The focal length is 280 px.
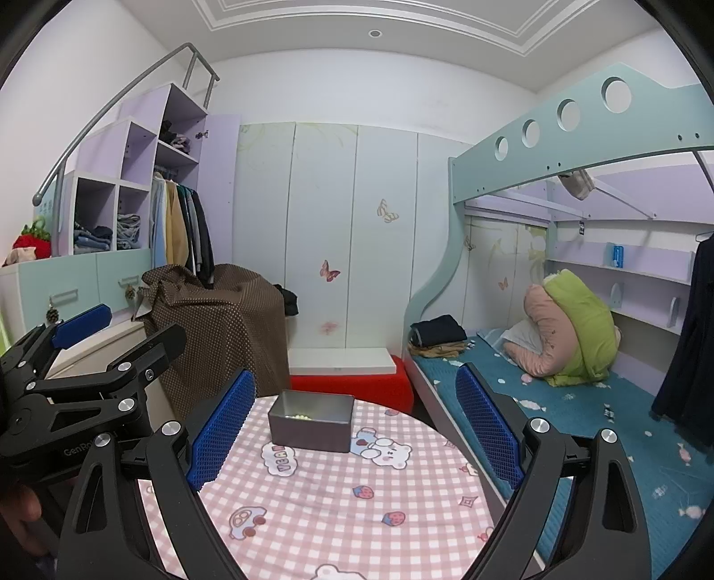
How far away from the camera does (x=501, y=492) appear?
1.609 ft

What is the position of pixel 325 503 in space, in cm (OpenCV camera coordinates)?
(-3.8, 29.7, 31.7)

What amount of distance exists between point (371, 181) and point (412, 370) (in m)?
1.198

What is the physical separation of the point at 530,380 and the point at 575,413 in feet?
1.206

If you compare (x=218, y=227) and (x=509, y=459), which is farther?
(x=218, y=227)

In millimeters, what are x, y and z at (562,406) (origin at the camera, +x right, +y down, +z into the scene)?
(954, 497, 910)

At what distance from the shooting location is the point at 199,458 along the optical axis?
6.7cm

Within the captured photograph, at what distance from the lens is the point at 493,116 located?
5.316 ft

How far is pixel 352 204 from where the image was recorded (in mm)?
1669

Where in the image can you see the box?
(312,420)

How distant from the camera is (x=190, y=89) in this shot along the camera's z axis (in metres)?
1.341

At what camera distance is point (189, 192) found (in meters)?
1.313

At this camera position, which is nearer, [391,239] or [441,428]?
[441,428]

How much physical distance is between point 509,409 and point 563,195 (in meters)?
2.287

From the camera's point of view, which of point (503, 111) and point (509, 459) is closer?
point (509, 459)

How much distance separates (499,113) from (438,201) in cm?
103.8

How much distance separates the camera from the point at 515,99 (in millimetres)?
1595

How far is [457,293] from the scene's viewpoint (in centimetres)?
180.2
